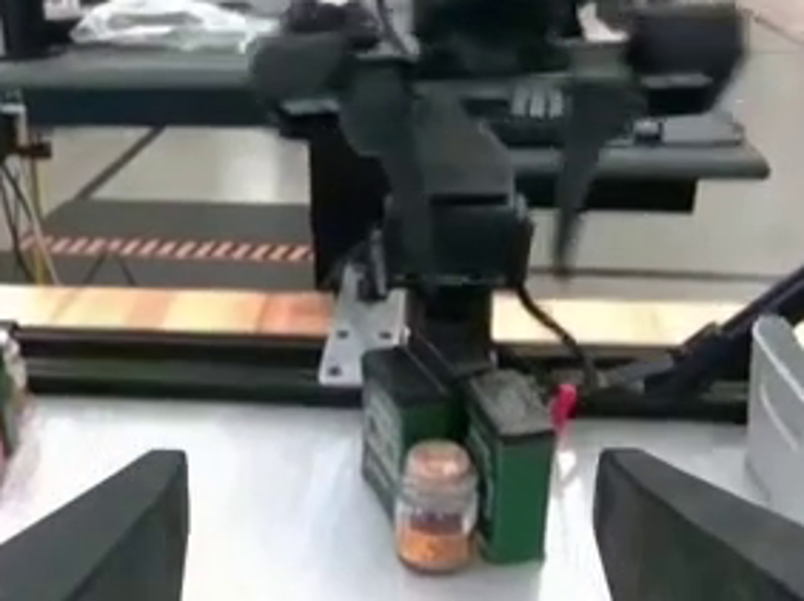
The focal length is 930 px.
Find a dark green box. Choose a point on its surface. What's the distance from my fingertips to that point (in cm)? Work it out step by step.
Where the fingertips would meet: pixel (395, 486), depth ≈ 11.0 cm
Dark green box: pixel (511, 465), depth ≈ 43.9 cm
Forward = object depth - fingertip depth = 43.9 - 11.0 = 32.9 cm
Right of the fingertips ≈ 8.6 cm
Down from the fingertips ≈ 4.8 cm
Straight-line distance = sqrt(forward^2 + right^2 + down^2) = sqrt(32.9^2 + 8.6^2 + 4.8^2) = 34.3 cm
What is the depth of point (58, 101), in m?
0.938
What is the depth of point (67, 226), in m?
3.100
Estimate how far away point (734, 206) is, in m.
3.014
